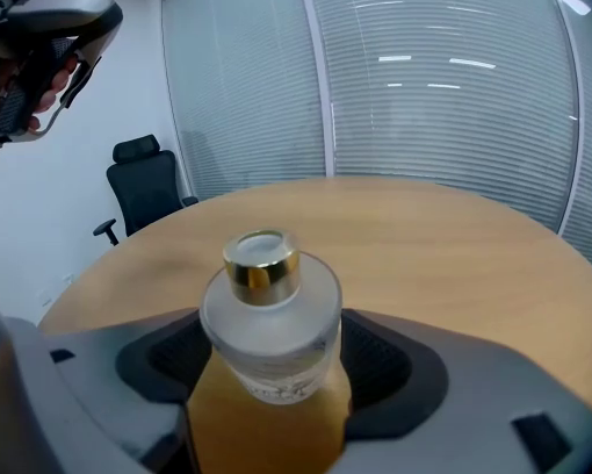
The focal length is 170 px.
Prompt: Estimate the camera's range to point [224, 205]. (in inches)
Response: about 18.1 in

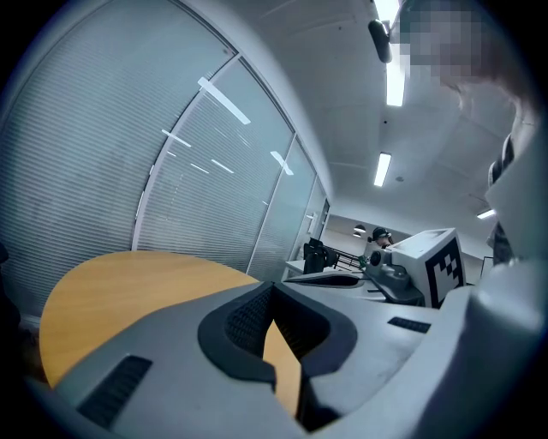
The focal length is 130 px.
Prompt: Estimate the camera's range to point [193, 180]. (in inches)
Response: about 29.6 in

